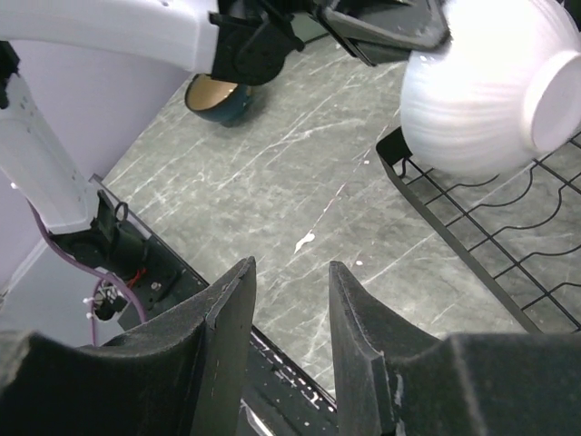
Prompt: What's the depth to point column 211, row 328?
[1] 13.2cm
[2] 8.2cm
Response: 2

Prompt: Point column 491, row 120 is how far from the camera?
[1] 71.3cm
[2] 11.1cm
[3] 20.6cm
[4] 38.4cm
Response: 3

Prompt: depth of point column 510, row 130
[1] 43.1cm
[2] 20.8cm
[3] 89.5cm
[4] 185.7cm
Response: 2

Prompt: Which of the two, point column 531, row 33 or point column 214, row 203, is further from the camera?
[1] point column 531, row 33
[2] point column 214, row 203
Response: 2

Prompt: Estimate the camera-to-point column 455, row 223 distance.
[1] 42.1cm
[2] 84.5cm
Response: 1

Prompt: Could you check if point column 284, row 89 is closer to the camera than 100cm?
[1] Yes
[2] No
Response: 1

